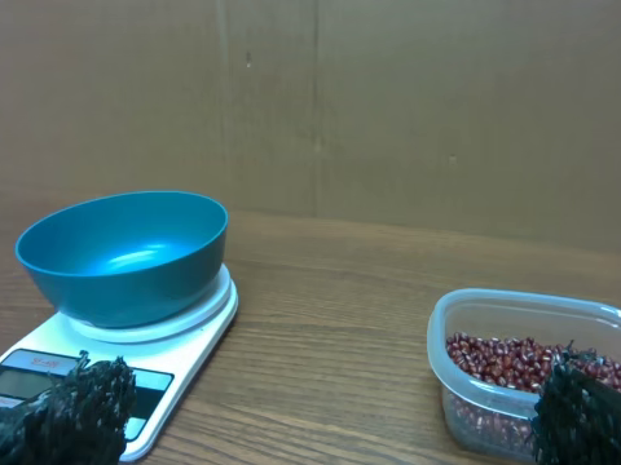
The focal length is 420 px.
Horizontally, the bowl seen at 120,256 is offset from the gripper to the left.
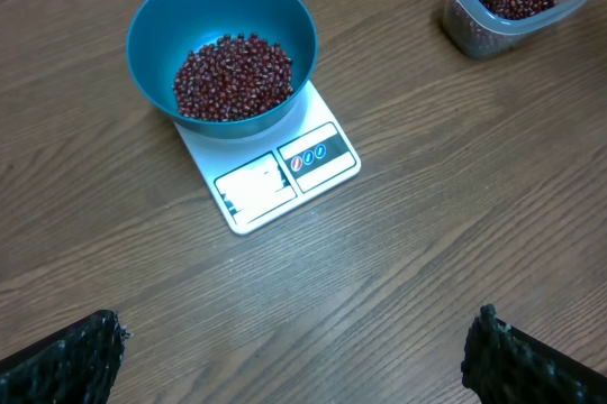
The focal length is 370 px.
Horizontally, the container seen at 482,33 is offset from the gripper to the right.
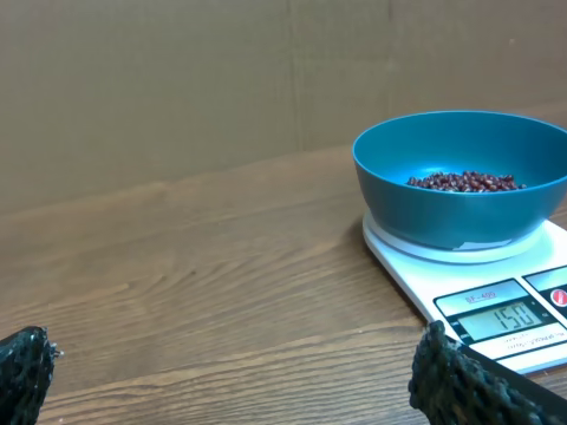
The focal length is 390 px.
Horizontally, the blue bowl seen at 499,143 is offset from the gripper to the right.
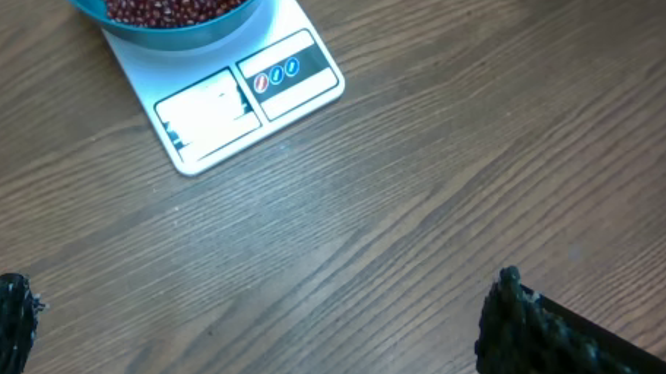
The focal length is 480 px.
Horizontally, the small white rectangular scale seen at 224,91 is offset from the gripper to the left.
